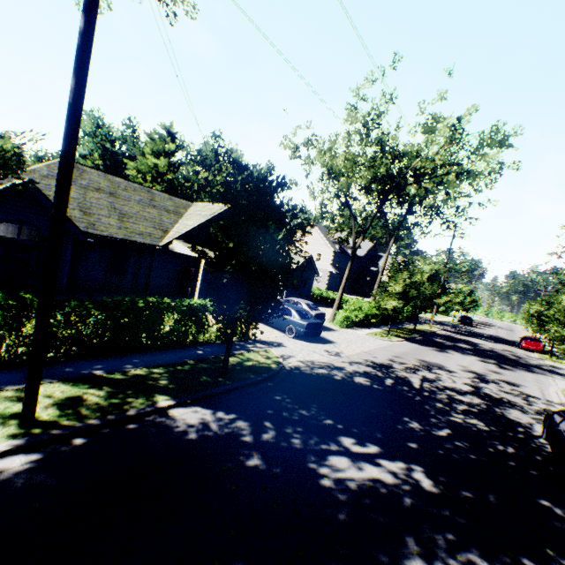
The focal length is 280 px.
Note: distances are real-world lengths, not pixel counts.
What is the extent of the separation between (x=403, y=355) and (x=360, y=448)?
1181 cm

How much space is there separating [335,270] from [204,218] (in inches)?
1159

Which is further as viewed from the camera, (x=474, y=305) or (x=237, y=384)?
(x=474, y=305)

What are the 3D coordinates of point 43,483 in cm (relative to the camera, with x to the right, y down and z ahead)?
(-364, 306, 430)

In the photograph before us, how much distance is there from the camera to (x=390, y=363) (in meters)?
14.9

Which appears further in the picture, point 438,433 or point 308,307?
point 308,307

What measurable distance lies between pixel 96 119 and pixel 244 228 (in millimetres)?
67665

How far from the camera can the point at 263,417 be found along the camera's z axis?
24.2ft

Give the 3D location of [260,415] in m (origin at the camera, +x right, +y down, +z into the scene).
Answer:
(-0.57, 3.49, 7.42)

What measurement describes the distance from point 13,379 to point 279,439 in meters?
6.34

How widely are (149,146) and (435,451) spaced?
6201cm

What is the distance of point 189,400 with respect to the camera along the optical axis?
7.21 metres

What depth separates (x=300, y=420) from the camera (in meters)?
7.56

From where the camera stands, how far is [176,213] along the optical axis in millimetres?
23438

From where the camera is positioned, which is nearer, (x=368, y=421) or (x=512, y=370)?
(x=368, y=421)

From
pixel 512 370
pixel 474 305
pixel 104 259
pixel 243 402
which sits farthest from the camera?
pixel 474 305

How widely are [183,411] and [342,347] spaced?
10.8 meters

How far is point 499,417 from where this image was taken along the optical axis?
10695 millimetres

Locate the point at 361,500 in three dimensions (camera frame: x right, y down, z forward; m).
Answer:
(1.46, 4.04, 5.23)

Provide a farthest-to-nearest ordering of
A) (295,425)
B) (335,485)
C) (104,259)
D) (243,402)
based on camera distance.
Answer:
(104,259)
(243,402)
(295,425)
(335,485)

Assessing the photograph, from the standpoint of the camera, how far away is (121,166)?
69.3 metres

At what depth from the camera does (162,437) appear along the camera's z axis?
584 cm

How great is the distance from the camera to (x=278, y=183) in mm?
8070
